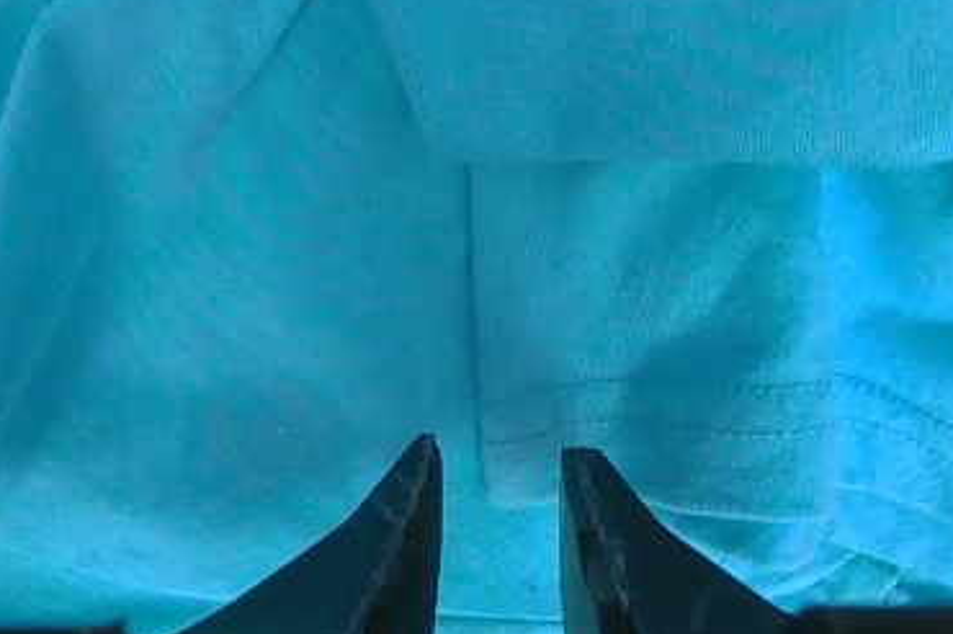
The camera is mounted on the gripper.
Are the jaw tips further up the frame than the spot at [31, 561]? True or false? true
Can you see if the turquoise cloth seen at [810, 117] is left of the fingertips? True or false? false
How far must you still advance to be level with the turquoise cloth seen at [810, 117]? about 1.5 centimetres
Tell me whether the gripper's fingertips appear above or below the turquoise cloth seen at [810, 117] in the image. below
